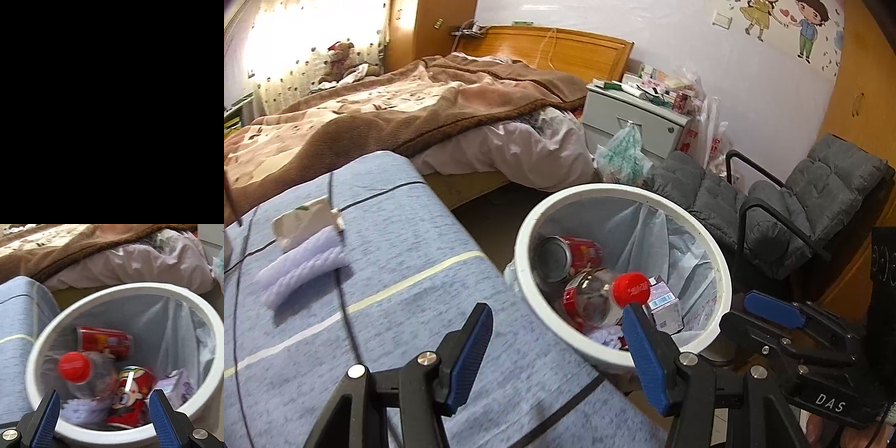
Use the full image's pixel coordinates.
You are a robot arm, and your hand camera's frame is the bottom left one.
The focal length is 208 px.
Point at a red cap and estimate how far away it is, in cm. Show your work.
Location: (75, 366)
Opposite edges: (57, 367), (91, 367)
Size in pixels = 91 − 57 = 34 px
Physical size ≈ 3.5 cm
Distance = focal length × physical size / size in pixels = 208 × 3.5 / 34 = 21.4 cm
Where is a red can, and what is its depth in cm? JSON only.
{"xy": [104, 341], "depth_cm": 30.1}
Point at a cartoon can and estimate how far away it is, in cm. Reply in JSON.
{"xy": [131, 396], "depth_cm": 25.5}
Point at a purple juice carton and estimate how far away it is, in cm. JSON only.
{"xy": [176, 386], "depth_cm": 23.9}
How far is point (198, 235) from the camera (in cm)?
79.2
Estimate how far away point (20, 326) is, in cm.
32.9
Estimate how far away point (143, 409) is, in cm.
24.8
